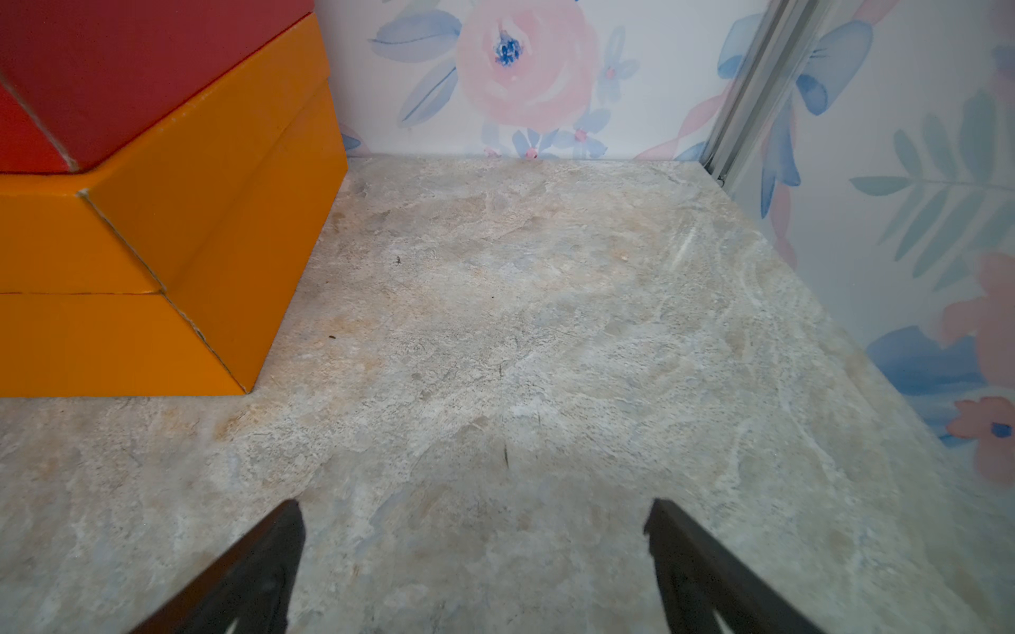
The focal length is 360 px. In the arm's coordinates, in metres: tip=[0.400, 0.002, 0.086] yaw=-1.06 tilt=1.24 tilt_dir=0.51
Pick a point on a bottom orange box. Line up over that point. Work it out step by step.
Bottom orange box: at (82, 344)
Where the gripper would land: (482, 581)
Offset right in the picture: about -0.182 m
Offset up in the picture: about 0.070 m
Picture right, in the arm's axes = (cos(yaw), sin(yaw)) = (cos(-1.06), sin(-1.06)) = (0.489, -0.872)
Picture up, in the arm's axes = (-sin(yaw), cos(yaw)) = (0.872, 0.489)
Move = offset right * picture right + offset up * picture up = -0.182 * (0.489, -0.872) + 0.070 * (0.872, 0.489) = (-0.028, 0.193) m
Target = tip + move = (0.400, 0.002) + (-0.028, 0.193) = (0.372, 0.195) m
Length of the move = sqrt((-0.028)^2 + 0.193^2) = 0.195 m
Already lined up (within 0.02 m)? 0.195 >= 0.02, so no
